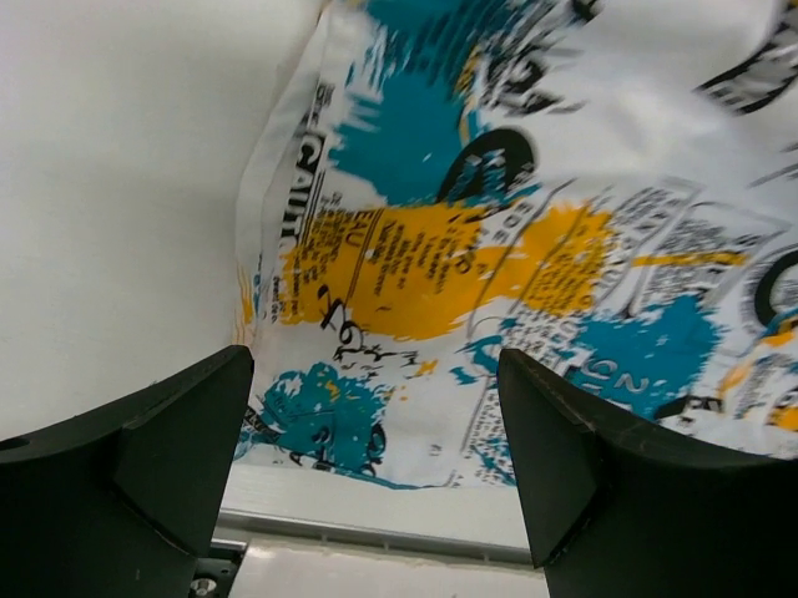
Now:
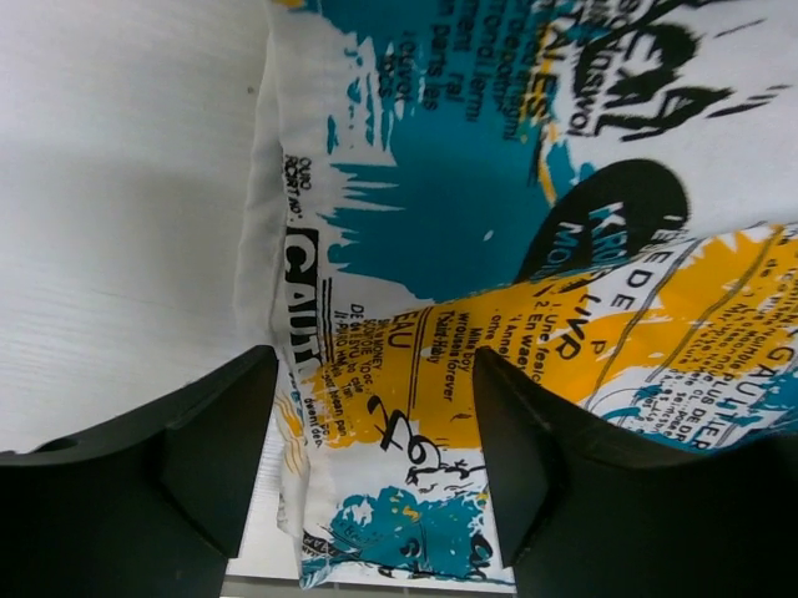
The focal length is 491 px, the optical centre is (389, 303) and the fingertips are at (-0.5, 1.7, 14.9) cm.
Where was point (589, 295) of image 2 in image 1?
[480, 229]
